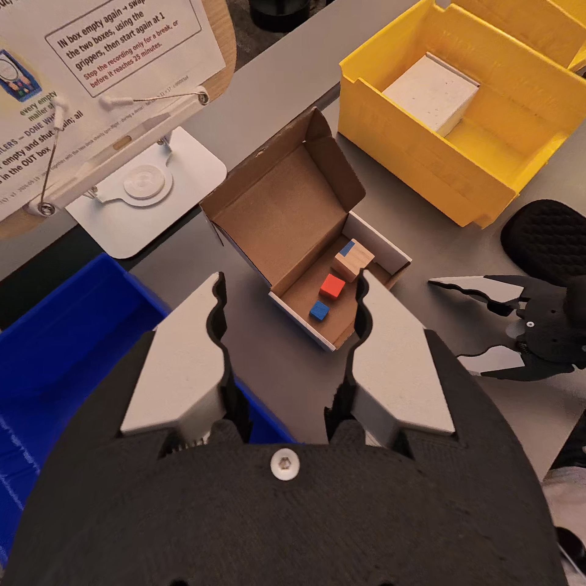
In this photo, of the spot at pixel (320, 575) and the spot at pixel (133, 29), the one closer to the camera is the spot at pixel (320, 575).
A string stretched from the spot at pixel (162, 19) to the spot at pixel (186, 80) would measure 4.3 cm.
When the spot at pixel (162, 19) and the spot at pixel (518, 359) are compared by distance to the camera, the closer is the spot at pixel (162, 19).
Looking at the spot at pixel (5, 21) and the spot at pixel (186, 80), what sits nearer the lens is the spot at pixel (5, 21).
The distance between the lens and the spot at pixel (398, 145) is 35.5 cm.
